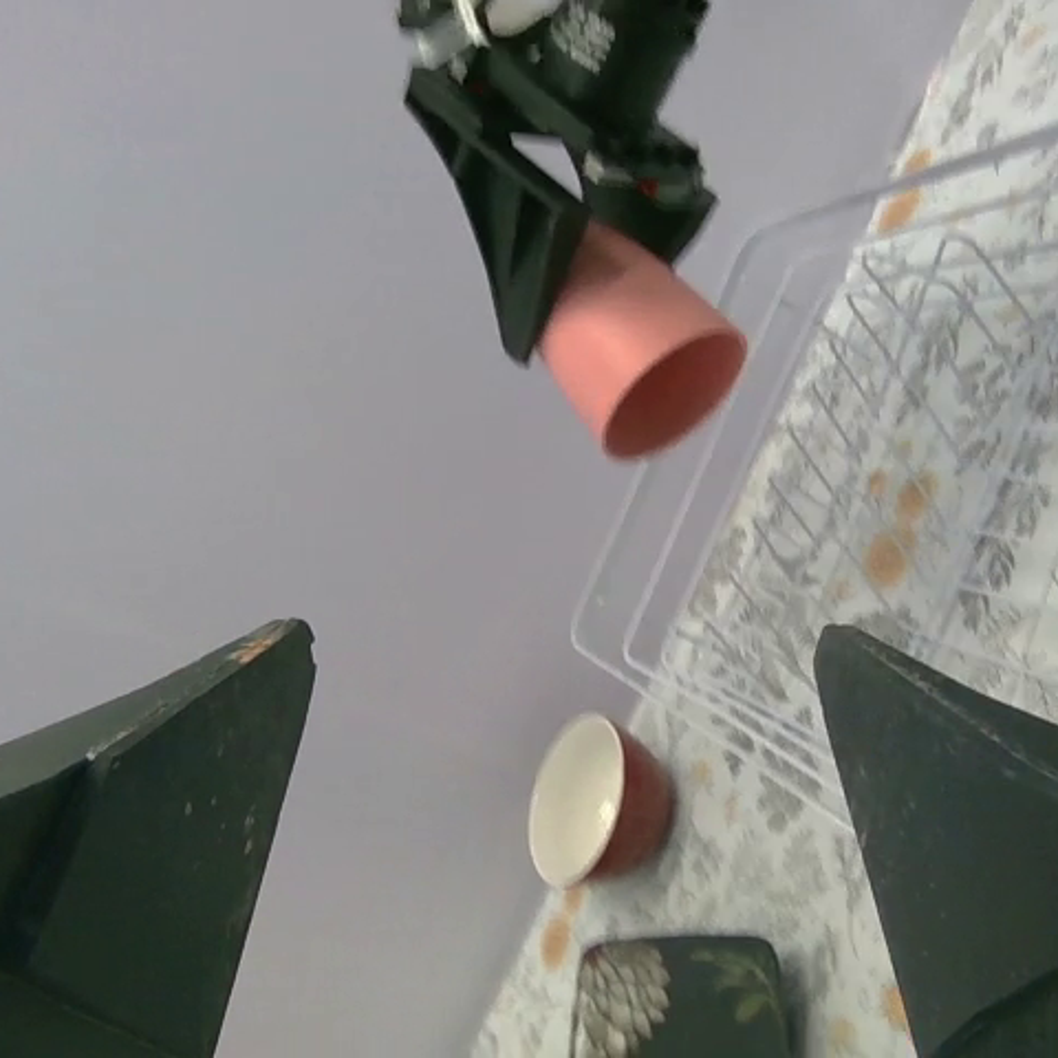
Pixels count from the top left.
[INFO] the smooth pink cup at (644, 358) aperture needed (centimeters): 8
